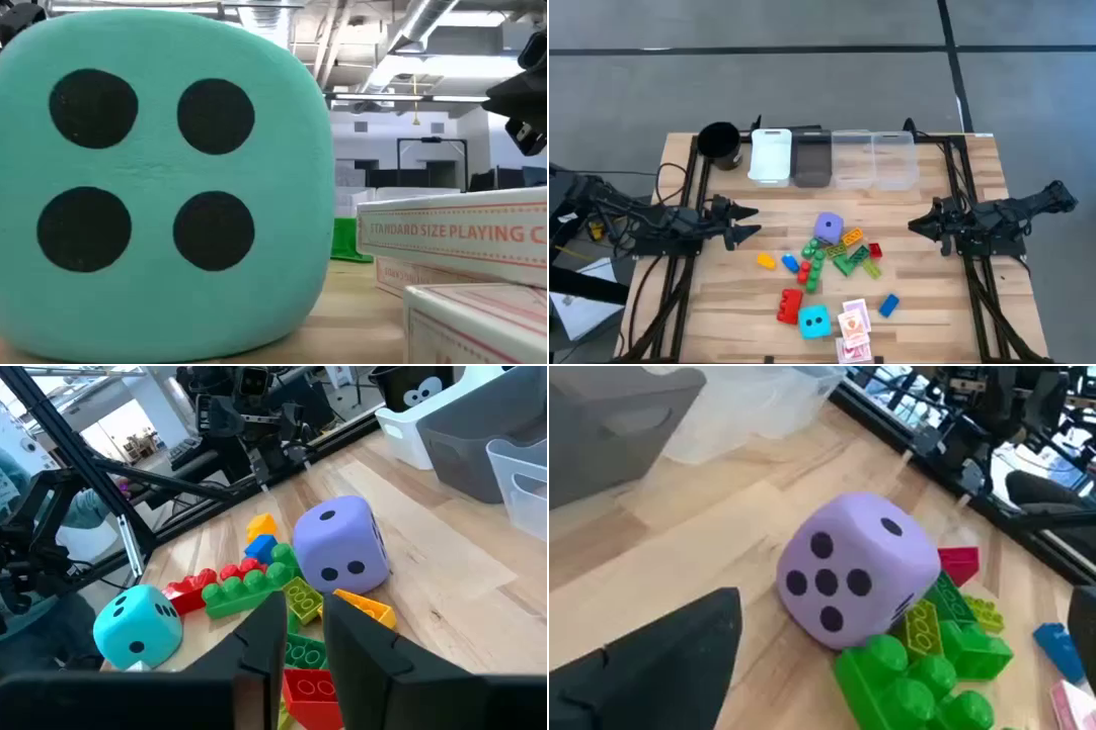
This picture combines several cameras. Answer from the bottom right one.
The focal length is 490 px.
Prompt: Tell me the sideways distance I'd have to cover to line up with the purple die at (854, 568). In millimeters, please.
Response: left: 19 mm

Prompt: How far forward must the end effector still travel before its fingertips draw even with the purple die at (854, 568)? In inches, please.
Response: roughly 6.6 in

